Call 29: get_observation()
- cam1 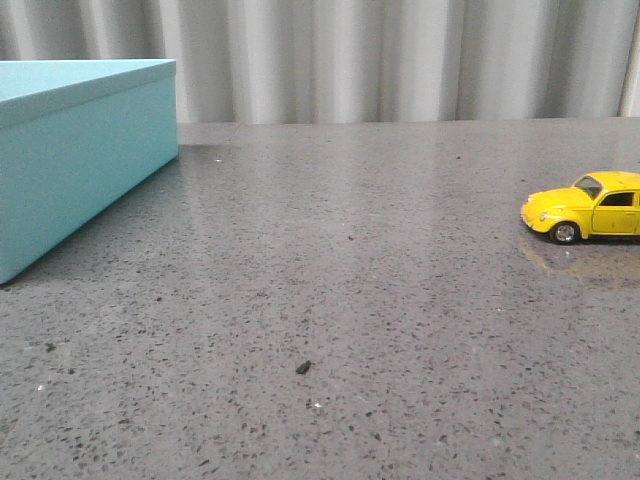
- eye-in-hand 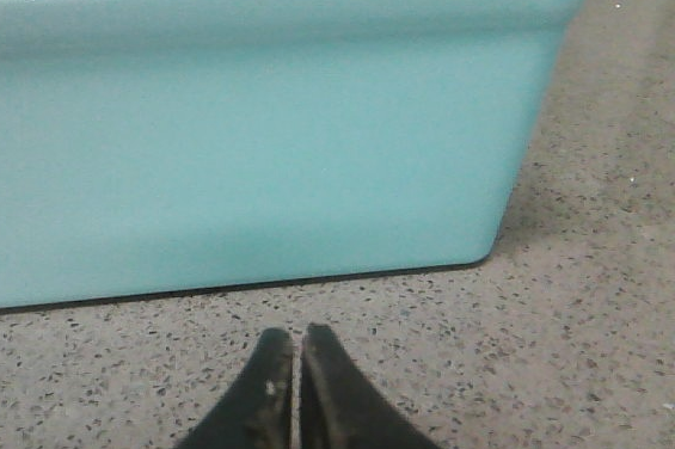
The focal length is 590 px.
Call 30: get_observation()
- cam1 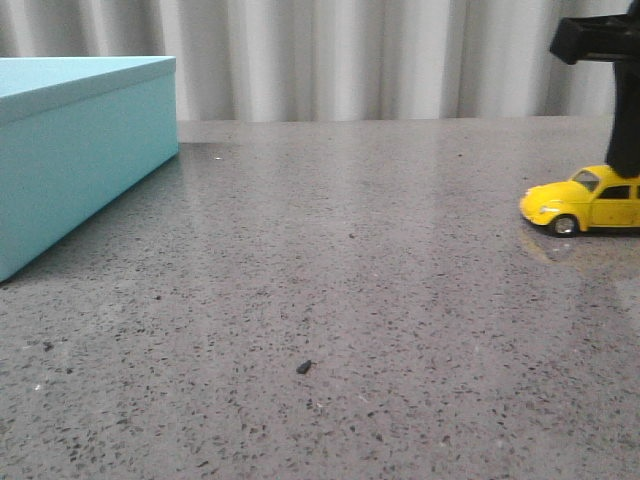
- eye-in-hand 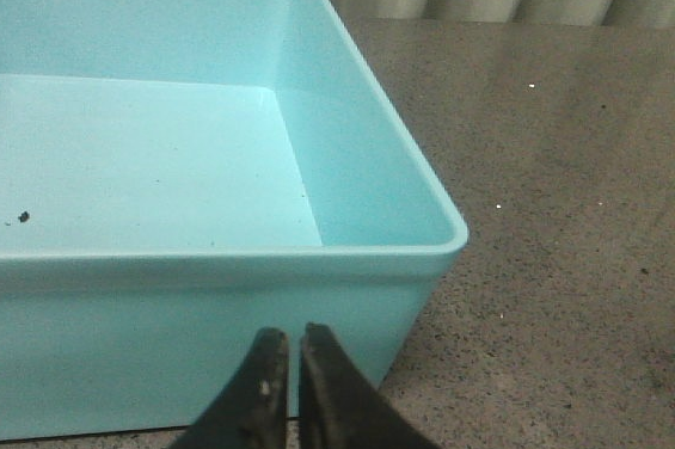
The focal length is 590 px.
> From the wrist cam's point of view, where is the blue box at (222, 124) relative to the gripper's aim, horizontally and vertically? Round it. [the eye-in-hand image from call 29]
Left 2 centimeters; up 4 centimeters.
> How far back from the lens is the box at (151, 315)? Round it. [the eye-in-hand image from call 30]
18 centimeters.
